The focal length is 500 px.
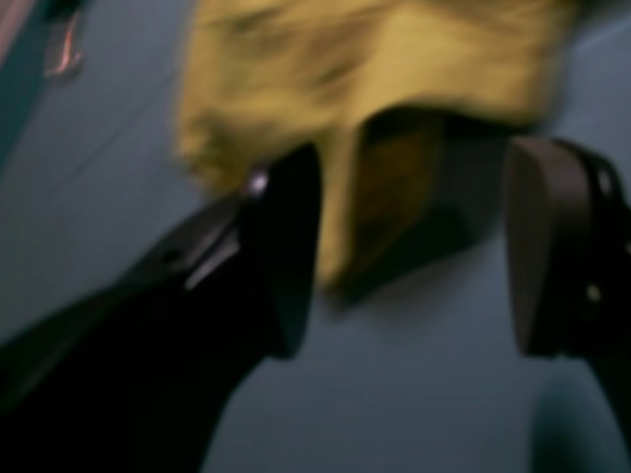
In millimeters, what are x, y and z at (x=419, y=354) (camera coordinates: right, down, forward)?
(33, 37, 157)

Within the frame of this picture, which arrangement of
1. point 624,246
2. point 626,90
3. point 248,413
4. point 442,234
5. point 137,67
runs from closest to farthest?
point 624,246
point 626,90
point 442,234
point 248,413
point 137,67

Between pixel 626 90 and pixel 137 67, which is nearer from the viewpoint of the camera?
pixel 626 90

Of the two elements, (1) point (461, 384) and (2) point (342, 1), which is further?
(2) point (342, 1)

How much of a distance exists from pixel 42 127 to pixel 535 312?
15.43 inches

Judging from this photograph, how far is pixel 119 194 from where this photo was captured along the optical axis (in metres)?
0.30

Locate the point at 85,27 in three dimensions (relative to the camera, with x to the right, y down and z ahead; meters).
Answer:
(-0.156, -0.147, 0.391)

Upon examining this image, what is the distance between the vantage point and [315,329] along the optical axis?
0.19m

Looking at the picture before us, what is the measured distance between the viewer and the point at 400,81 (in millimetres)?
146

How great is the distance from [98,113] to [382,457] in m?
0.28

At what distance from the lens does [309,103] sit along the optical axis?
179 mm

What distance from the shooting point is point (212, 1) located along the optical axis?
0.664 feet

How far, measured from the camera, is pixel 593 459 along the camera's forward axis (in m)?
0.12

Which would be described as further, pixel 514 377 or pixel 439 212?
pixel 439 212

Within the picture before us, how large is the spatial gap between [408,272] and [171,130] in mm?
172

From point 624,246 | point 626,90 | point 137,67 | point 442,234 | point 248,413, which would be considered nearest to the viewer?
point 624,246

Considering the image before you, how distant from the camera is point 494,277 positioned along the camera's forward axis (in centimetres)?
14.5

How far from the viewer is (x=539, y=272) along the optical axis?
0.271 feet

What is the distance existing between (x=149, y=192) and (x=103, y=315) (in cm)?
22.1

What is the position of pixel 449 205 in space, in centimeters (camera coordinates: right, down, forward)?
(4.5, -1.0, 16.2)

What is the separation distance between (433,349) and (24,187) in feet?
1.08

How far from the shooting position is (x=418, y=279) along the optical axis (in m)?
0.16

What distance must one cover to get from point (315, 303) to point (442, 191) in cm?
6.3
